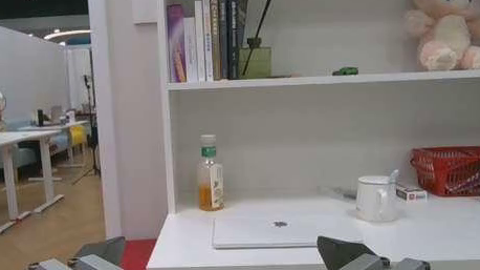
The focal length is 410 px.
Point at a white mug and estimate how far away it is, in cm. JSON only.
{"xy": [377, 196], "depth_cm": 95.6}
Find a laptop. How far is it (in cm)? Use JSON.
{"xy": [233, 232], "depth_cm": 93.1}
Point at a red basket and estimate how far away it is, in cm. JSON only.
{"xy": [449, 170], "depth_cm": 112.6}
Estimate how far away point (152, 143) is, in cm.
133.6
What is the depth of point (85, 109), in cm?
598.7
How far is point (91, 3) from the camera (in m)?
1.267
